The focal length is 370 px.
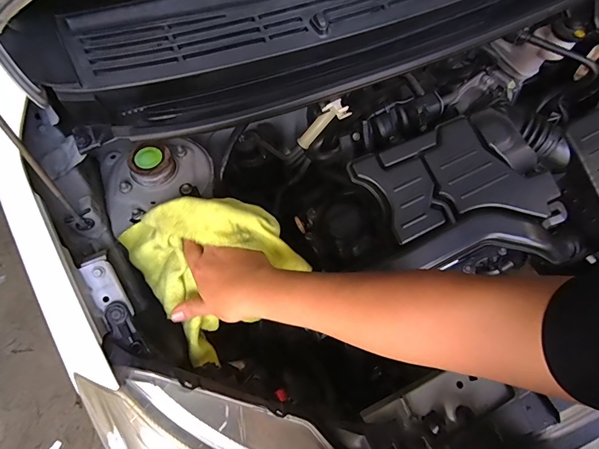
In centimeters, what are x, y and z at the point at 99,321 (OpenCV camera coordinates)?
(-24.2, 11.7, 44.8)

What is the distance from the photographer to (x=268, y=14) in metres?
0.509

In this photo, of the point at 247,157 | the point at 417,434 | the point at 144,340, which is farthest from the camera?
the point at 247,157

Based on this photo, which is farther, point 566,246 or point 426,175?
point 566,246

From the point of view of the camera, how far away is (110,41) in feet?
1.598

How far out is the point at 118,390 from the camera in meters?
0.417

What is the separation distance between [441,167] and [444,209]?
6.3cm

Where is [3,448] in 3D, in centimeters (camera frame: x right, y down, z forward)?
(-96.1, 73.0, 120.5)

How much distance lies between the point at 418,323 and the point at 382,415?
0.252 metres

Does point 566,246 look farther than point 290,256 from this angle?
Yes

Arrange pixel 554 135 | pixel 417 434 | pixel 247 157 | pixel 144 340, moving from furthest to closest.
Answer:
pixel 247 157
pixel 554 135
pixel 417 434
pixel 144 340

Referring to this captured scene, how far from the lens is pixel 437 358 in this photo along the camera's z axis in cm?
34.0

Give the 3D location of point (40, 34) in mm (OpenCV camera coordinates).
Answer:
(-337, -246, 481)

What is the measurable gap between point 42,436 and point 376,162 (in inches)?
55.71

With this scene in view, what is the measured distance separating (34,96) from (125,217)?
203mm

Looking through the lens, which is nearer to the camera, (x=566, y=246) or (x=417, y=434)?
(x=417, y=434)

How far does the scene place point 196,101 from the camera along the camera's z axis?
1.755 feet

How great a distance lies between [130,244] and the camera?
21.89 inches

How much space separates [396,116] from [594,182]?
32.6cm

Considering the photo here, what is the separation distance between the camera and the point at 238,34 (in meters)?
0.501

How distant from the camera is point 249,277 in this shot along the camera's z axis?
1.372 ft

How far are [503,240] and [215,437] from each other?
475mm

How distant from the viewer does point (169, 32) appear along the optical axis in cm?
49.4
